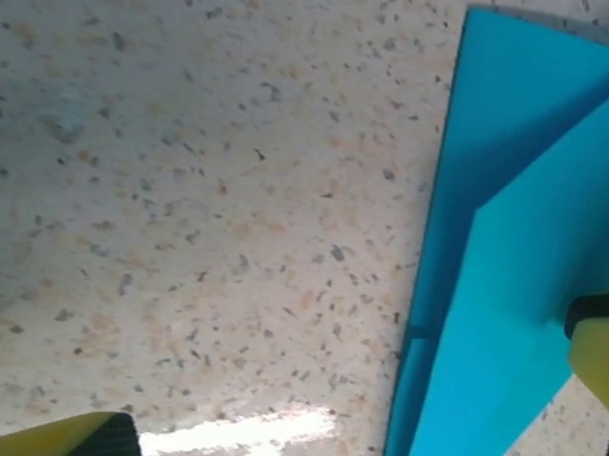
What's the distance from my viewpoint to the surface at (193, 415)?
14.4 cm
Report the point-to-point distance between the surface at (107, 46) and the surface at (479, 172).
10.8 cm
Need the closer of the surface at (237, 76) and the surface at (562, 397) to the camera.
the surface at (237, 76)
What's the distance from my viewpoint to the surface at (107, 46)?
12.4 cm
What's the camera depth reading for the surface at (471, 410)?
17.7 cm
Depth reading at the surface at (245, 139)?
14.0 cm
